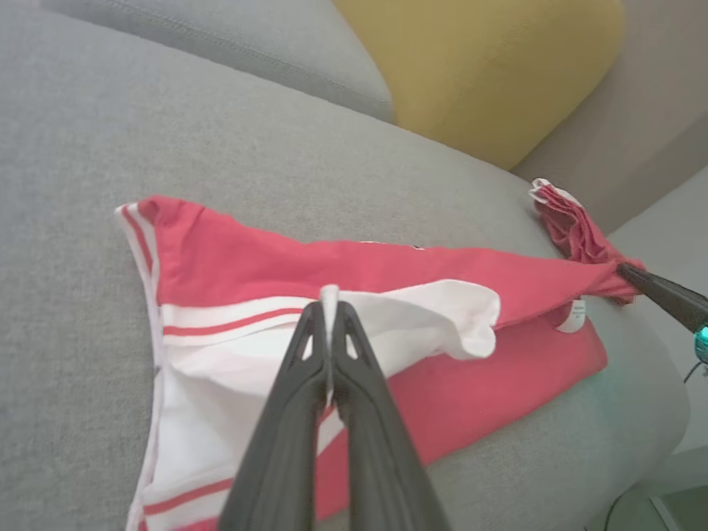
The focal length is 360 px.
> Distance from the spot at pixel <637, 453> to the spot at pixel <180, 316> (centimeters)? A rough figure will do. Answer in a sentence.
The spot at pixel <637, 453> lies at a distance from the spot at pixel <180, 316> of about 45 cm.
> Distance from the spot at pixel <192, 341> to the spot at pixel <191, 220> (centimeters)? A rough figure will do. Answer in a sentence.
The spot at pixel <192, 341> lies at a distance from the spot at pixel <191, 220> of about 6 cm.
> Distance from the spot at pixel <49, 99> to the spot at pixel <519, 467> (centimeters)? A rough figure will do. Answer in a sentence.
The spot at pixel <49, 99> lies at a distance from the spot at pixel <519, 467> of about 40 cm.
> Which is the more distant of the spot at pixel <575, 192> and the spot at pixel <180, 316>? Answer in a sentence.
Comparing the spot at pixel <575, 192> with the spot at pixel <180, 316>, the object at greater depth is the spot at pixel <575, 192>.
> How far into the scene is the spot at pixel <637, 453>, counting from the camera (centimeters)? A rough figure will do. Answer in a sentence.
The camera is separated from the spot at pixel <637, 453> by 36 cm.
> Is the separation between the spot at pixel <192, 341> and the camera under 20 cm? Reply YES or NO.
YES
> Hey, which is nearer the camera, the spot at pixel <519, 467> or the spot at pixel <191, 220>? Answer in a sentence.
Out of the spot at pixel <519, 467> and the spot at pixel <191, 220>, closest to the camera is the spot at pixel <191, 220>.
